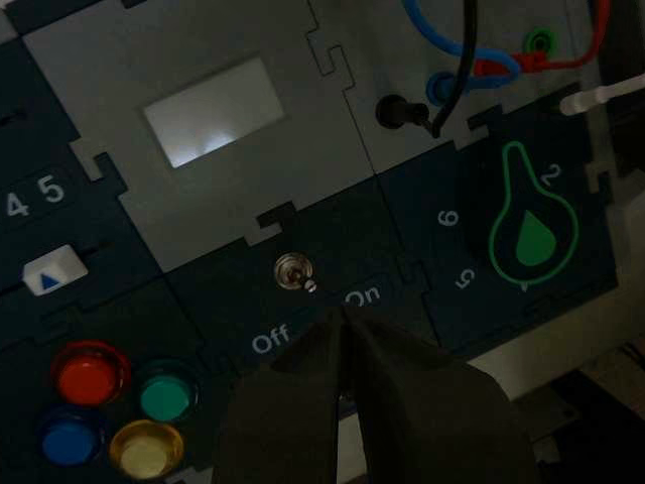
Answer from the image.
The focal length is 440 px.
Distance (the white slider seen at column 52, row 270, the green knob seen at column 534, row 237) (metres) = 0.19
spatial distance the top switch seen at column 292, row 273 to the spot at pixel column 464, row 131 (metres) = 0.09
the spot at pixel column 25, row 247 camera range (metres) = 0.16
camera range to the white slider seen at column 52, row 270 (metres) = 0.16
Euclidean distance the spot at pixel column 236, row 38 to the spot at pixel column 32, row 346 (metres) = 0.15
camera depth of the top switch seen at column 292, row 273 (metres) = 0.19
